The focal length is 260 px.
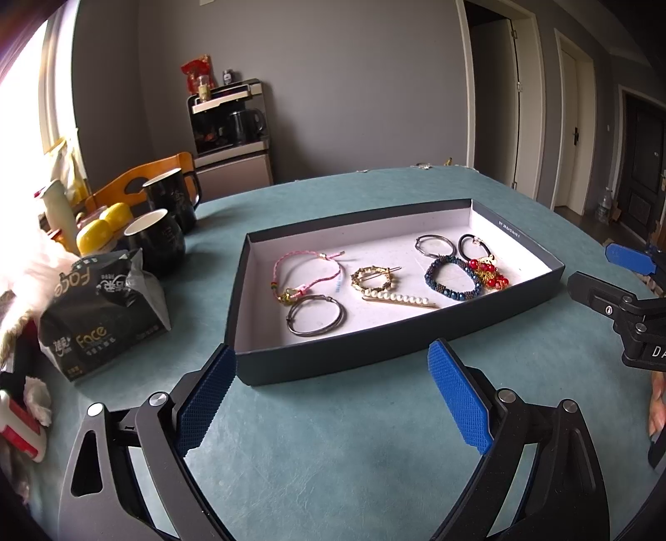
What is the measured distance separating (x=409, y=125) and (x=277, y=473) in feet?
5.44

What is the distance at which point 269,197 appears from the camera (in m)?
0.51

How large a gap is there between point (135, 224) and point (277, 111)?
3.968 ft

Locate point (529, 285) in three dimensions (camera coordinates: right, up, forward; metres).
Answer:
(0.159, -0.008, 0.163)

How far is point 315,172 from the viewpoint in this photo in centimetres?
140.2

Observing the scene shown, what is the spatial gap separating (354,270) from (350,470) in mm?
189

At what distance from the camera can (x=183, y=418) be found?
0.06m

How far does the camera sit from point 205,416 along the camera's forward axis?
75mm

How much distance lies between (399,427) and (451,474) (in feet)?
0.15

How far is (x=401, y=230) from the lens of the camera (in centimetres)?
30.8

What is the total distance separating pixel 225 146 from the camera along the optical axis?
44.63 inches

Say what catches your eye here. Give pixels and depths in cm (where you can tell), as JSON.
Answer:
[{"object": "dark bangle", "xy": [316, 320]}, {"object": "pearl clip", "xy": [398, 299], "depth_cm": 21.5}, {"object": "thin ring", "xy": [434, 245]}, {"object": "black tissue pack", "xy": [100, 317]}, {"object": "pink cord bracelet", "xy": [308, 269]}, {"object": "red bead ornament", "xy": [488, 273], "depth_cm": 22.0}]

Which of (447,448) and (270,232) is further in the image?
(270,232)

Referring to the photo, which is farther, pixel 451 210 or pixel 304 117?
pixel 304 117

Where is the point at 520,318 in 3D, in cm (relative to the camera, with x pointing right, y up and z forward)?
(16.9, -3.8, 18.4)

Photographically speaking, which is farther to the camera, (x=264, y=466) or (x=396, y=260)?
(x=396, y=260)

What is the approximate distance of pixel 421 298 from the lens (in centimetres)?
21.0

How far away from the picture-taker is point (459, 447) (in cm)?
11.4
